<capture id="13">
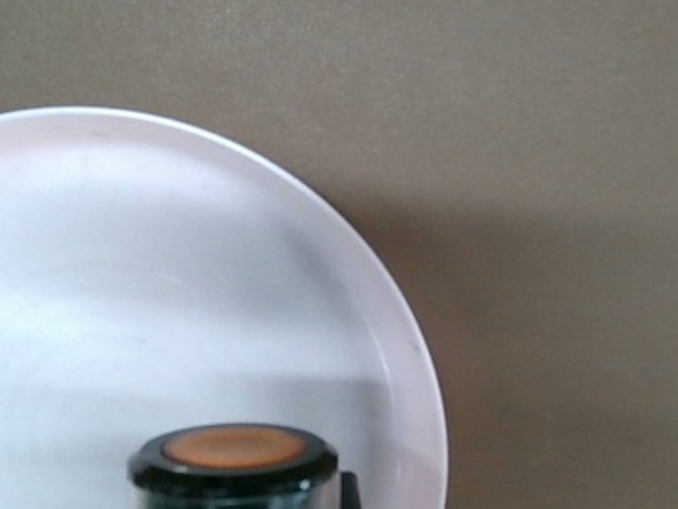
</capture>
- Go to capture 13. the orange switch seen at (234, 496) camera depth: 11.0 centimeters.
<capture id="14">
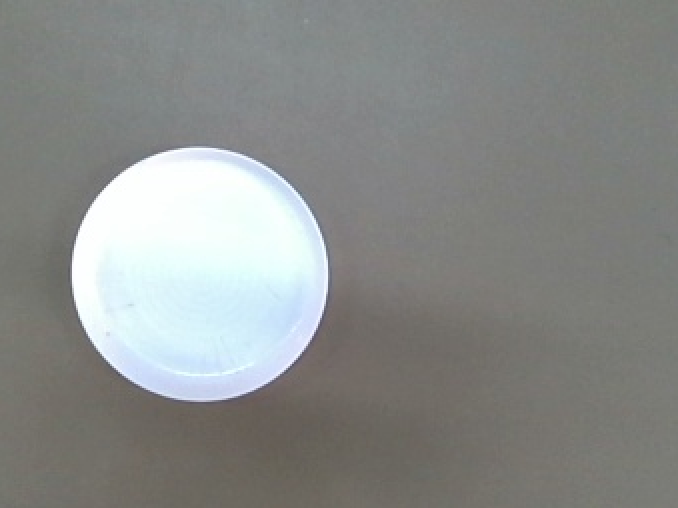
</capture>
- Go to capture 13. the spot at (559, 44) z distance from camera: 19.3 centimeters.
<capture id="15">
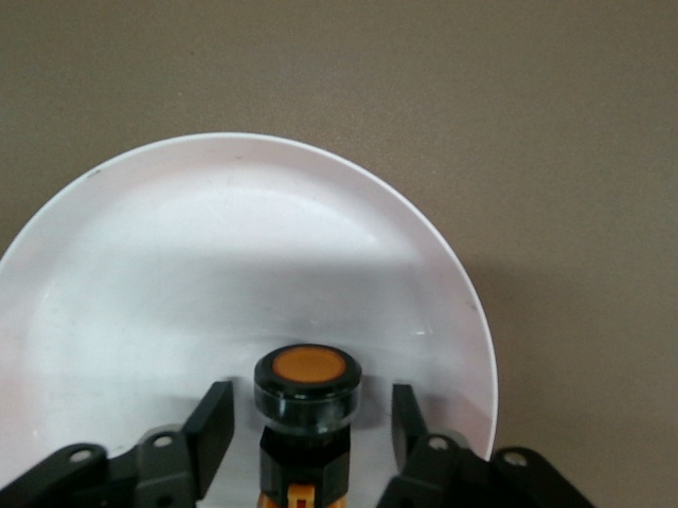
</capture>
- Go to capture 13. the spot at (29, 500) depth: 20.4 centimeters.
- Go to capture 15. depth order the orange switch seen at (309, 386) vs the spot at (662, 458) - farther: The spot at (662, 458).
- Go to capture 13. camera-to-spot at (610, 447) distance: 20.9 centimeters.
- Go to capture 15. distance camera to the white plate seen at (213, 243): 15.3 centimeters.
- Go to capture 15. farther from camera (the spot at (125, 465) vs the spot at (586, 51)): The spot at (586, 51).
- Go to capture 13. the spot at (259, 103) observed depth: 19.3 centimeters.
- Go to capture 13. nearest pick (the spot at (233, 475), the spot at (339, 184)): The spot at (233, 475).
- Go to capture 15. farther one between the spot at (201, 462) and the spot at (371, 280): The spot at (371, 280).
